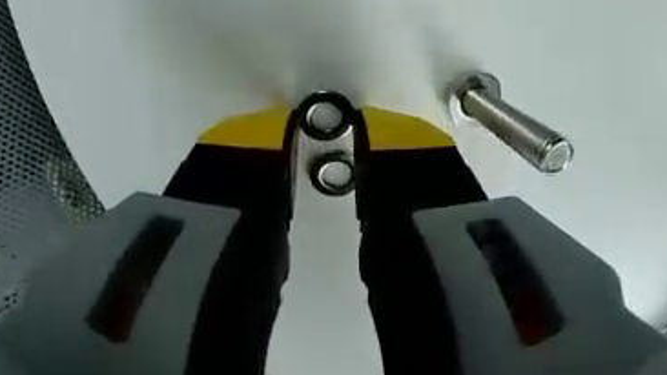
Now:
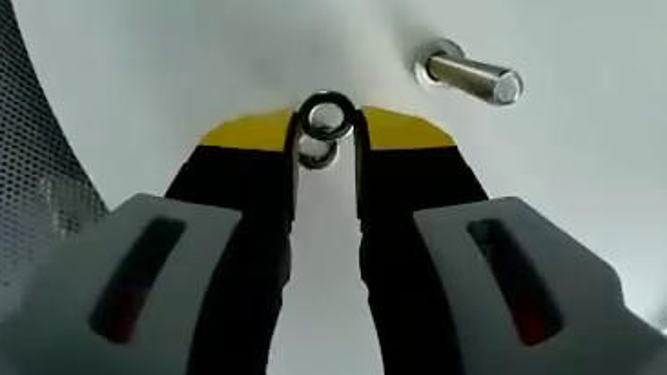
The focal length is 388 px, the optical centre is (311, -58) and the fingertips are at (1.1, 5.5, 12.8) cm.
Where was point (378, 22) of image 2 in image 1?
[411, 48]
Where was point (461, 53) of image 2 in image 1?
[499, 90]
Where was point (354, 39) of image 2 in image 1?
[380, 56]
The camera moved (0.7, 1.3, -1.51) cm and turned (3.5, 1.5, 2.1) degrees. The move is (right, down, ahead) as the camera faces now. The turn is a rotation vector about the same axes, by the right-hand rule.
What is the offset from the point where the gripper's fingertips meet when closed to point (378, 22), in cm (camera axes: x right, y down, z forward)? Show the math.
Match in image 1: (411, 48)
Lens distortion: small
Corrected for the turn = (411, 48) rotated by (-3.5, -1.5, -2.1) degrees = (406, 70)
Shift in y = 70 - 22 = 48 px
Pixels from centre = 70 - (-58) = 128 px
Depth = (focal length * move down - pixels from centre * move ahead) / shift = (388 * 1.3 - 128 * (-1.51)) / 48 = (504.4 - (-193.28)) / 48 = 697.68 / 48 = 14.5 cm
Right of the camera = (x - centre x) * depth / focal length = (378 - 311) * 14.5 / 388 = 2.5 cm
Down from the camera = (y - centre y) * depth / focal length = (22 - (-58)) * 14.5 / 388 = 3.0 cm
Offset = (right, down, depth) - fingertips = (2.5, 3.0, 14.5) - (1.1, 5.5, 12.8) = (1.4, -2.5, 1.7) cm
If I closed now, would that point be between the fingertips? no
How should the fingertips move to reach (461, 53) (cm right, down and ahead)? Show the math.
Match in image 1: (499, 90)
Lens distortion: too large to triangulate
Depth by eye ≈ 13.5 cm
Right of the camera ≈ 5.7 cm
Down from the camera ≈ 4.2 cm
Offset = (right, down, depth) - fingertips = (5.7, 4.2, 13.5) - (1.1, 5.5, 12.8) = (4.6, -1.3, 0.7) cm
If I closed now, would that point be between the fingertips? maybe
